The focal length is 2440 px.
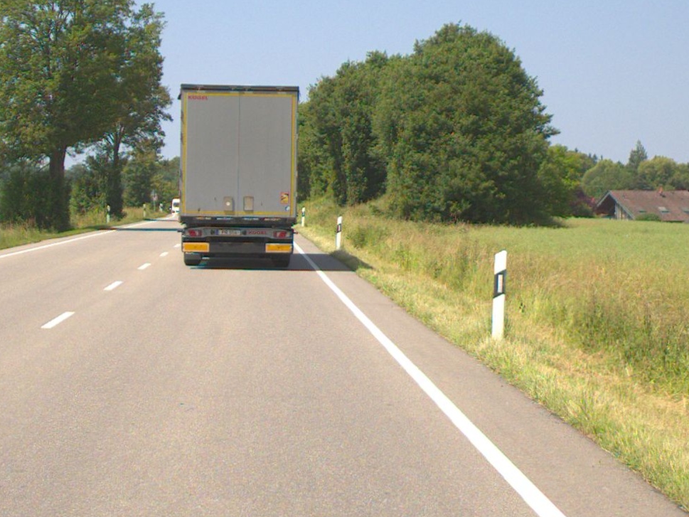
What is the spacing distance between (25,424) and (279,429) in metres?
1.74

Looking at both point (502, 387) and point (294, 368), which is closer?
point (502, 387)

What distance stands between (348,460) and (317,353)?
9783 millimetres

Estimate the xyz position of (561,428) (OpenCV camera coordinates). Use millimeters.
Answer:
(1459, 1139, 16475)

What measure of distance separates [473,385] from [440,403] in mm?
1899

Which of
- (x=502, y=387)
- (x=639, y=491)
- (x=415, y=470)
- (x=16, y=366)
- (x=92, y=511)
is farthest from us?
(x=16, y=366)

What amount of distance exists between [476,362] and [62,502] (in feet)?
36.9

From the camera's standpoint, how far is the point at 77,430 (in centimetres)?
1588

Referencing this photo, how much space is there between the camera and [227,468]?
1393 cm

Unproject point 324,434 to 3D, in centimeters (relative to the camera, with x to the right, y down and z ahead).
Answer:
(-13, 114, 1600)

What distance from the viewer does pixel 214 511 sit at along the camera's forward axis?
1195 centimetres

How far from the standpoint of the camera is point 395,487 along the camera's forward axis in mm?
12927

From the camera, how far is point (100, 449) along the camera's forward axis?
582 inches

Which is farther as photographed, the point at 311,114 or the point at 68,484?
the point at 311,114

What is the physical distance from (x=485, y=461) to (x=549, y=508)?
216 cm

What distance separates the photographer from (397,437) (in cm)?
1574

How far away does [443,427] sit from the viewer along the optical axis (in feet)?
54.3

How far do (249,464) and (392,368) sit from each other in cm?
803

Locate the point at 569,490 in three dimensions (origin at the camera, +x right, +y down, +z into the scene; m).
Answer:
(1.20, 1.23, 13.06)

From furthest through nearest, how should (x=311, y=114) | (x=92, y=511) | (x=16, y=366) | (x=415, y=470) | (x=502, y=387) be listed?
(x=311, y=114) → (x=16, y=366) → (x=502, y=387) → (x=415, y=470) → (x=92, y=511)

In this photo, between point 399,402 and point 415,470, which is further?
point 399,402

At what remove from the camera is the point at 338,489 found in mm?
12919

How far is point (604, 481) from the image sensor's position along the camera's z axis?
13.4 meters
